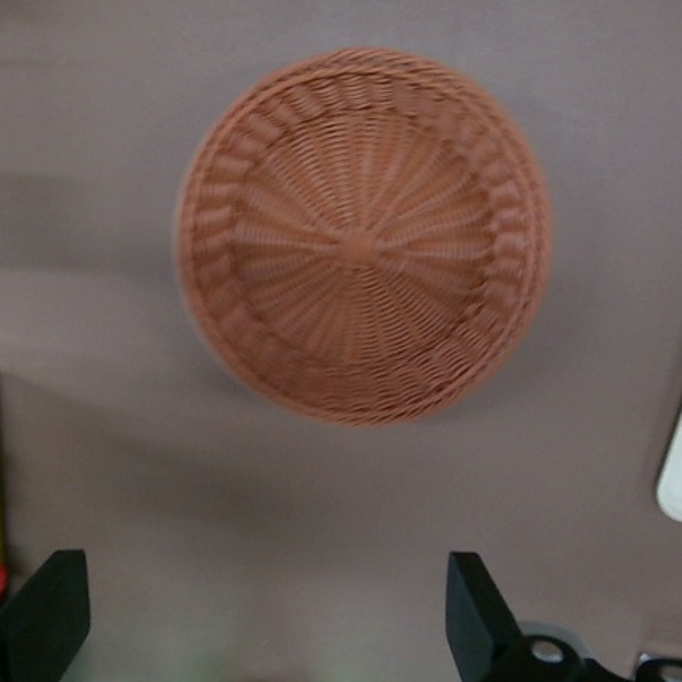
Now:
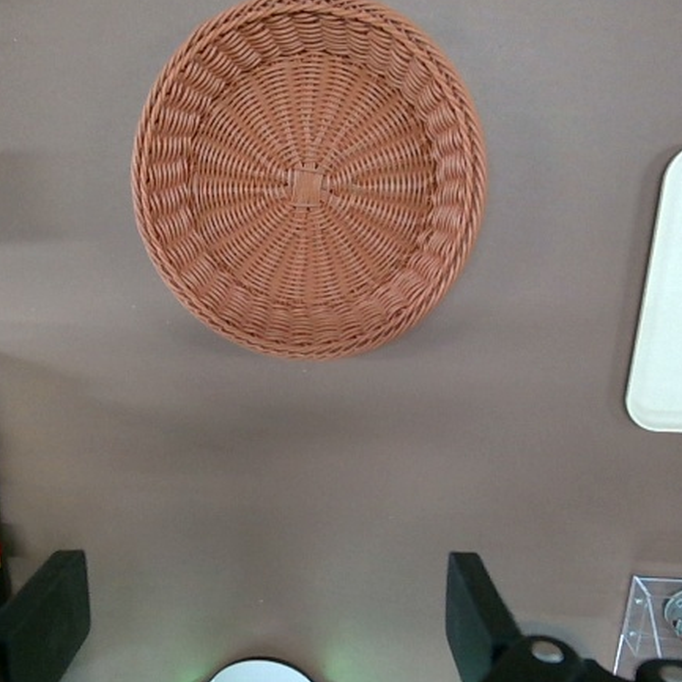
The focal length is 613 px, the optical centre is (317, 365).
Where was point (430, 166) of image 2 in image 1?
[489, 238]
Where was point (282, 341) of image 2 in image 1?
[315, 403]
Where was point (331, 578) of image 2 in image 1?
[338, 627]
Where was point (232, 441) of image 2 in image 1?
[251, 488]
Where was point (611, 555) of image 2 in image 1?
[622, 632]
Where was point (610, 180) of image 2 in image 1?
[671, 269]
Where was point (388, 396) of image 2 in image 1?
[416, 459]
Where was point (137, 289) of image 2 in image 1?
[169, 329]
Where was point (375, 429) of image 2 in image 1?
[399, 490]
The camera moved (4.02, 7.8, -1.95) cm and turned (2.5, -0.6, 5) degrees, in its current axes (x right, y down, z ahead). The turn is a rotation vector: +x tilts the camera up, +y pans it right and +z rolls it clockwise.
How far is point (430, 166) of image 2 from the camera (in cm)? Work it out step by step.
In image 1: (489, 238)
Lens distortion: small
Corrected for the turn = (489, 238) rotated by (-2.5, 0.6, -5) degrees = (484, 251)
Parallax in y = 251 - 166 = 85 px
Pixels from centre = 251 - 365 = -114 px
Depth = (focal length · move down - pixels from centre · move ahead) / parallax = (613 · 7.8 - (-114) · (-1.95)) / 85 = (4781.4 - 222.3) / 85 = 4559.1 / 85 = 53.6 cm
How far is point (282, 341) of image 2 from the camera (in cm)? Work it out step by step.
In image 1: (315, 403)
Lens distortion: small
Corrected for the turn = (315, 403) rotated by (-2.5, 0.6, -5) degrees = (326, 430)
Parallax in y = 430 - 341 = 89 px
Pixels from centre = 430 - 365 = 65 px
Depth = (focal length · move down - pixels from centre · move ahead) / parallax = (613 · 7.8 - 65 · (-1.95)) / 89 = (4781.4 - (-126.75)) / 89 = 4908.15 / 89 = 55.1 cm
